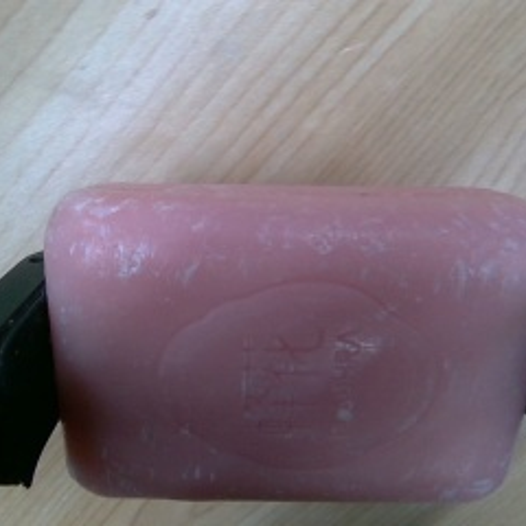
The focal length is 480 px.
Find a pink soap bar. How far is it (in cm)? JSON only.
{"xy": [299, 325], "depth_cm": 7.0}
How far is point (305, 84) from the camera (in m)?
0.110
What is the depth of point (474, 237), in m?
0.068
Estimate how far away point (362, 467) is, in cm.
7.8
